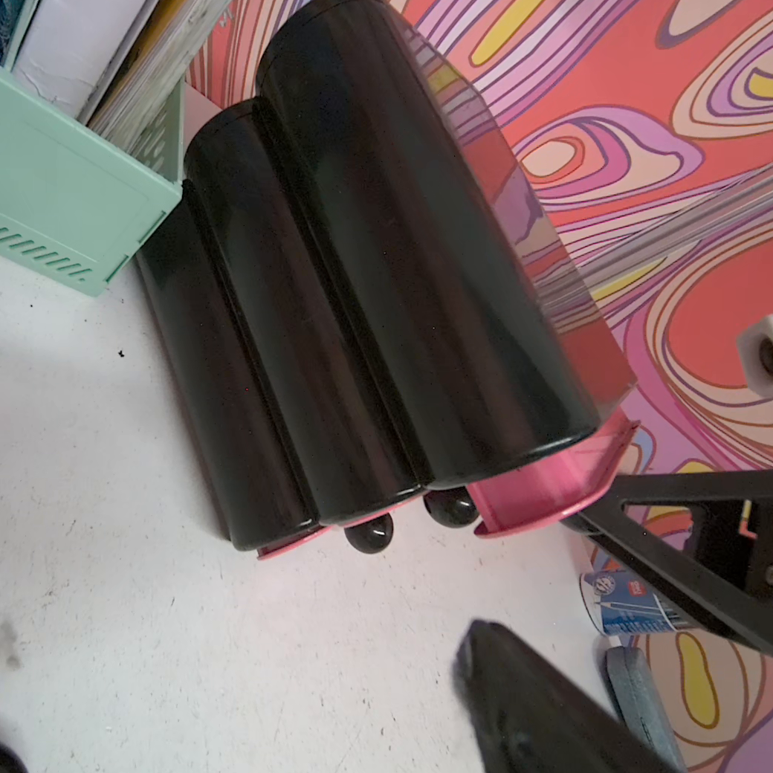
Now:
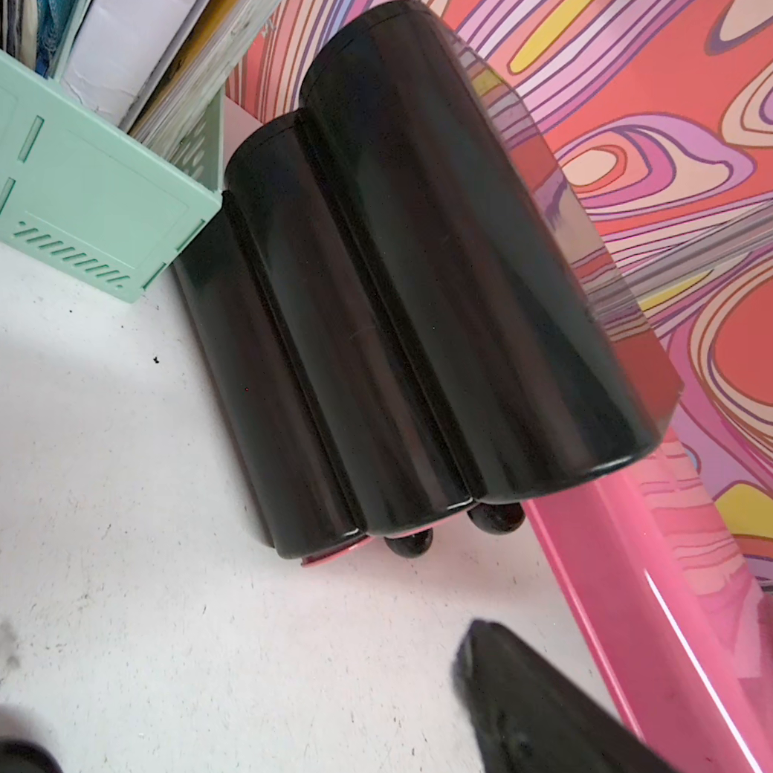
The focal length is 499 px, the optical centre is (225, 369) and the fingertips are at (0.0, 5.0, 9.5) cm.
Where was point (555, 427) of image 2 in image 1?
[498, 411]
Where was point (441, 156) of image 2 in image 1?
[394, 147]
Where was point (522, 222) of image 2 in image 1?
[474, 218]
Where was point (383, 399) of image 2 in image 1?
[339, 389]
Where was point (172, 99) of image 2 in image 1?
[131, 88]
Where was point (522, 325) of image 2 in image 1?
[474, 312]
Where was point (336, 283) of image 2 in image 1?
[294, 274]
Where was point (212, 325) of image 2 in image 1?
[174, 319]
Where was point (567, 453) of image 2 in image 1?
[508, 437]
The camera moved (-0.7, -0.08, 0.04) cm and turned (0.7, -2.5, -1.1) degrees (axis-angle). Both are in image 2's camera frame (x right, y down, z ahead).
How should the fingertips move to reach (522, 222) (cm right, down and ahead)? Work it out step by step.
Same point in image 1: (474, 218)
Lens distortion: small
Corrected for the turn = (474, 218) rotated by (-0.7, 2.5, 1.1) degrees = (504, 226)
Parallax in x = 504 - 522 = -18 px
Pixels from centre = 504 - 225 = 279 px
Depth = (focal length × move right - pixels from centre × move ahead) / parallax = (499 × (-0.7) - 279 × 0.04) / (-18) = (-349.3 - 11.16) / (-18) = -360.46 / (-18) = 20.0 cm
Right of the camera ≈ 11.9 cm
Down from the camera ≈ -5.5 cm
Offset = (right, down, depth) - fingertips = (11.9, -5.5, 20.0) - (0.0, 5.0, 9.5) = (11.9, -10.5, 10.5) cm
Is that point where the fingertips would close? no
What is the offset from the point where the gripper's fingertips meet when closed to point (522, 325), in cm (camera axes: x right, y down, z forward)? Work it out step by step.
Same point in image 1: (474, 312)
Lens distortion: small
Corrected for the turn = (474, 312) rotated by (-0.7, 2.5, 1.1) degrees = (502, 322)
Parallax in x = 502 - 522 = -20 px
Pixels from centre = 502 - 225 = 277 px
Depth = (focal length × move right - pixels from centre × move ahead) / parallax = (499 × (-0.7) - 277 × 0.04) / (-20) = (-349.3 - 11.08) / (-20) = -360.38 / (-20) = 18.0 cm
Right of the camera = (x - centre x) × depth / focal length = (522 - 225) × 18.0 / 499 = 10.7 cm
Down from the camera = (y - centre y) × depth / focal length = (325 - 369) × 18.0 / 499 = -1.6 cm
Offset = (right, down, depth) - fingertips = (10.7, -1.6, 18.0) - (0.0, 5.0, 9.5) = (10.7, -6.6, 8.5) cm
Is that point where the fingertips would close? no
